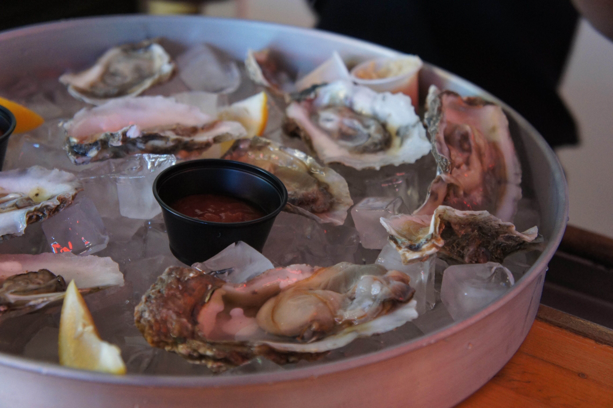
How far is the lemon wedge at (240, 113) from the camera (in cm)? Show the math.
Edge pixels: (217, 114), (268, 114)
True span ~ 3.2 cm
Span in the image = 268 - 217 = 51 px
Focal length ~ 930 px
Distance = focal length * true span / span in the image = 930 * 3.2 / 51 = 58.4 cm
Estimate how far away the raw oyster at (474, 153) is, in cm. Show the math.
Edge pixels: (432, 85), (432, 213)
True span ~ 7.8 cm
Span in the image = 213 - 85 = 128 px
Distance = focal length * true span / span in the image = 930 * 7.8 / 128 = 56.7 cm
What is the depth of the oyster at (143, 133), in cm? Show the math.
Edge pixels: (66, 136), (243, 126)
True span ~ 10.9 cm
Span in the image = sqrt((243 - 66)**2 + (136 - 126)**2) = 177 px
Distance = focal length * true span / span in the image = 930 * 10.9 / 177 = 57.3 cm
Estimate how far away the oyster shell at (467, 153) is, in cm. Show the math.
Edge pixels: (432, 85), (432, 214)
True span ~ 7.8 cm
Span in the image = 214 - 85 = 129 px
Distance = focal length * true span / span in the image = 930 * 7.8 / 129 = 56.2 cm
